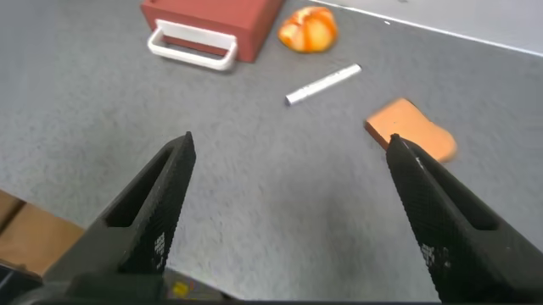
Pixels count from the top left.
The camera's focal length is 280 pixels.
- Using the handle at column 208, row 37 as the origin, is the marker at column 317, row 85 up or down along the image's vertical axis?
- Down.
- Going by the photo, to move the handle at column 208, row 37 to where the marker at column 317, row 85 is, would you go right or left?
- Right.
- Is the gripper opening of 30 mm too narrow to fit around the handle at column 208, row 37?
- Yes.
